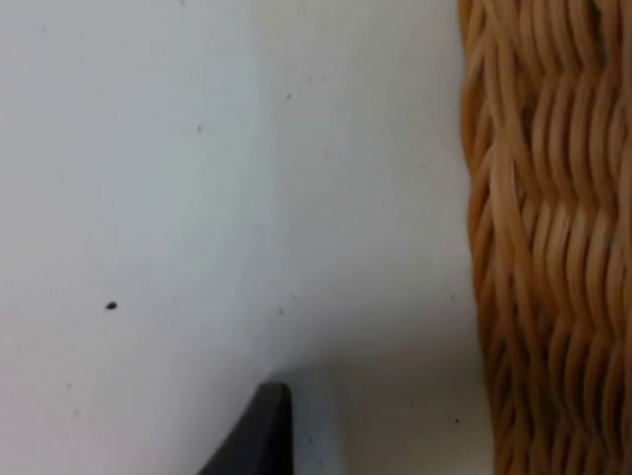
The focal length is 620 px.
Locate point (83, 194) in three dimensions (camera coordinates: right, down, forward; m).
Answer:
(-0.039, -0.007, 0.106)

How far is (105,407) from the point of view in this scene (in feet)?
0.36

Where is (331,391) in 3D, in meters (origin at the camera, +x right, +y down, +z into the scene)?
(0.003, 0.031, 0.126)

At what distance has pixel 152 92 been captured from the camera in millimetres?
110

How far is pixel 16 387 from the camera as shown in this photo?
0.341ft

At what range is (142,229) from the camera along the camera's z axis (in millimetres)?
111

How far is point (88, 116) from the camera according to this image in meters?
0.11

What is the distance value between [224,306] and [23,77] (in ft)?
0.17

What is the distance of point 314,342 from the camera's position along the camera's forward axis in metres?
0.12

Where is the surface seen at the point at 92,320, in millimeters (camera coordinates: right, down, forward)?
(-39, 14, 108)

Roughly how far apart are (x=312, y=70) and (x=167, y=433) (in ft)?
0.24

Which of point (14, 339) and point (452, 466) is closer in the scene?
point (14, 339)

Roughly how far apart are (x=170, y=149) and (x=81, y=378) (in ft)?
0.14

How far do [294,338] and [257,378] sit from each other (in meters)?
0.01

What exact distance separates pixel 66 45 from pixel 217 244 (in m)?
0.04

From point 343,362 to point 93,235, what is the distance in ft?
0.18

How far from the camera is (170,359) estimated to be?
0.11m

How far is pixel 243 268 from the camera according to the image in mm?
118

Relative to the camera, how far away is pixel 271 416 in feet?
0.32
